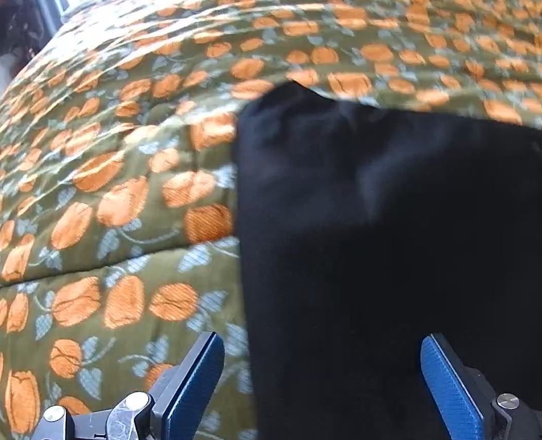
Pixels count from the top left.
Depth of pixel (x=131, y=124) from the viewer? In cm, please. Tell me briefly. -> Depth: 32.4cm.
Give me the range from the camera to the black pants near (x=417, y=241). In cm, please. Tell me briefly. -> That's 18.2cm.
I want to know how far the black pants near (x=417, y=241) is from pixel (x=232, y=238). In cm, please. Tell me briefly. -> I'd say 12.1cm.
Compare the depth of pixel (x=484, y=17) and pixel (x=343, y=225). Which is farther? Tell me briefly. -> Pixel (x=484, y=17) is the more distant one.
the depth at pixel (x=232, y=238)? In cm, please. Tell me briefly. -> Around 21.3cm.
What's the camera depth reading for pixel (x=347, y=1)? In cm, please. Tell me briefly. -> Maybe 49.2cm.
what is distance of pixel (x=292, y=416) to the camera
In cm, please. Tell me briefly. -> Maybe 13.2cm.
Pixel (x=320, y=326) closer than 10cm to the lens? -> No.
